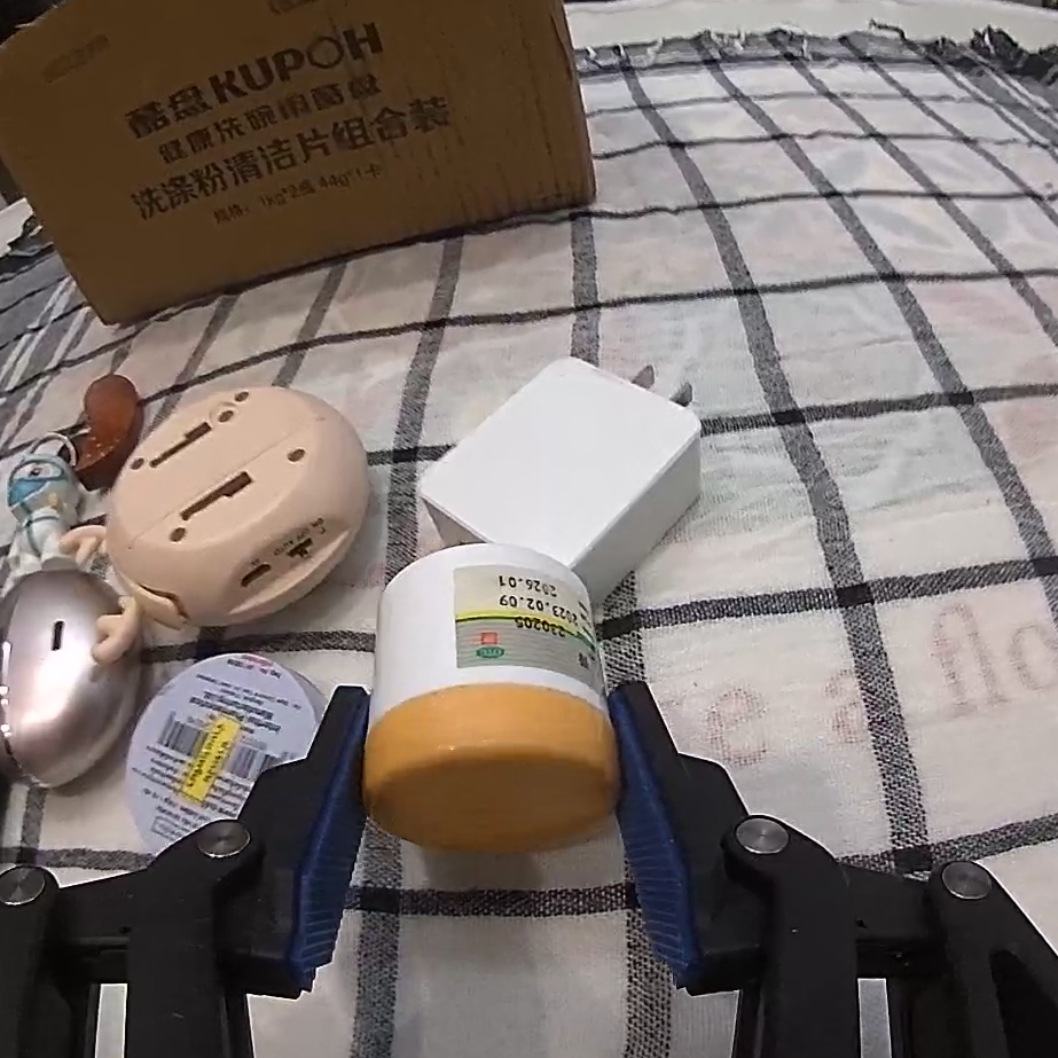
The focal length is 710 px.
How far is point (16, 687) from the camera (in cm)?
14.1
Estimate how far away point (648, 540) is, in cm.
15.3
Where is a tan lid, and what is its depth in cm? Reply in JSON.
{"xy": [467, 765], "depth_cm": 9.1}
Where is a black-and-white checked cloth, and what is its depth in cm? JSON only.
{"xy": [1027, 579], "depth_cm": 12.8}
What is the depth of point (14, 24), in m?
1.073
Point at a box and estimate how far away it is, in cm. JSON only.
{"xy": [339, 67], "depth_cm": 20.7}
